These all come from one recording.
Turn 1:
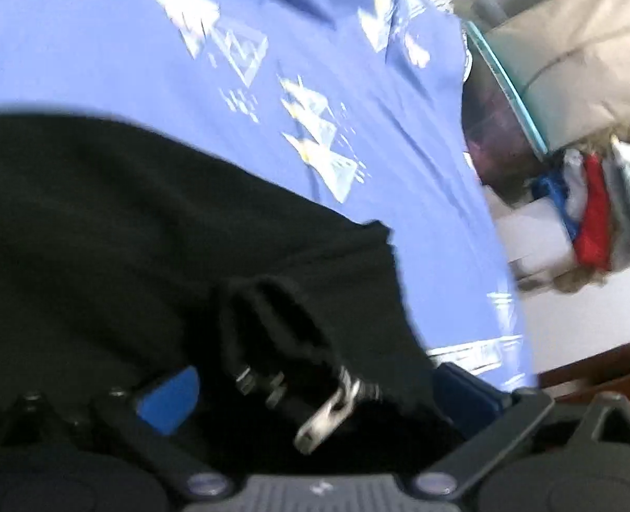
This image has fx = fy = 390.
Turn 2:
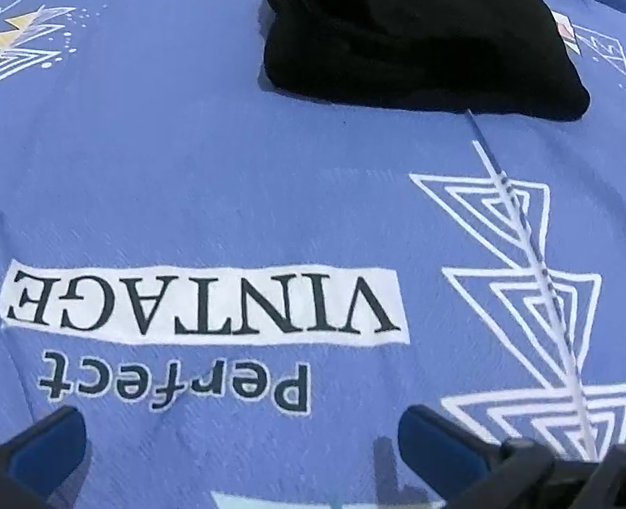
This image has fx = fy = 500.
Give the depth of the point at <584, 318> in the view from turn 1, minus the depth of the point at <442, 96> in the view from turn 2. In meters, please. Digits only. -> 0.983
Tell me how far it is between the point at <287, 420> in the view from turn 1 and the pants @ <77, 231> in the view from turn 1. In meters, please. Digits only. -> 0.114
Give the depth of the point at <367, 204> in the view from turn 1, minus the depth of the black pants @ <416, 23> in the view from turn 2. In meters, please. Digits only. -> 0.087
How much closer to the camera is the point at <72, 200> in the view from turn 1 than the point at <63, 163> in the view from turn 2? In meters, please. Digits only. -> 0.067
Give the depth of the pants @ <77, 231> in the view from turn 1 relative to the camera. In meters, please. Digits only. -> 0.141
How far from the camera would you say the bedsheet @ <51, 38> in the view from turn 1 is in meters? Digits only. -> 0.185
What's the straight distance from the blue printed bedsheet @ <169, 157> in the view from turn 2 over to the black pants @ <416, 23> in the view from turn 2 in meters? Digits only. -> 0.148
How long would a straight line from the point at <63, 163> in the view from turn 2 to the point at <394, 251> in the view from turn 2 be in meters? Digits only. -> 0.157
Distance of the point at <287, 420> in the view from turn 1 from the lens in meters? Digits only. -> 0.129
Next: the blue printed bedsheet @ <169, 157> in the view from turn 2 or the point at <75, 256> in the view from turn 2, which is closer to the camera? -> point at <75, 256> in the view from turn 2
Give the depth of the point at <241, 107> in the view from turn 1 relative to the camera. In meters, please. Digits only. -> 0.271
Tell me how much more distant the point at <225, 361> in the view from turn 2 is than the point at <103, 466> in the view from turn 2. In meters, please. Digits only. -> 0.029
